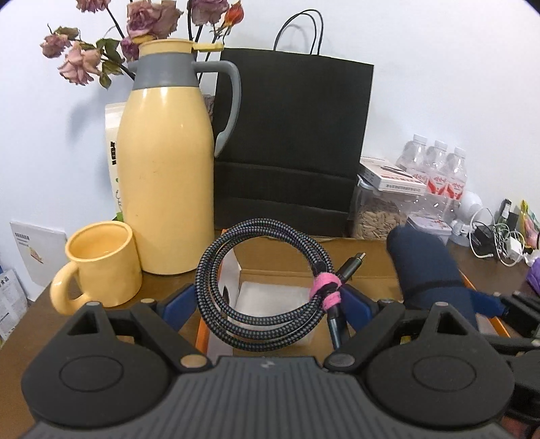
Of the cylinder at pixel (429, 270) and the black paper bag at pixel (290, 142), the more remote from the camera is the black paper bag.
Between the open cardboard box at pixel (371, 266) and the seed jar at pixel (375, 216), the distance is 4.3 inches.
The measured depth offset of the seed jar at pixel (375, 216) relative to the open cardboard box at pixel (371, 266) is 2.6 inches.
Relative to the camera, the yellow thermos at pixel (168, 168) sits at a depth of 10.8 inches.
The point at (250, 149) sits 15.9 inches from the camera.
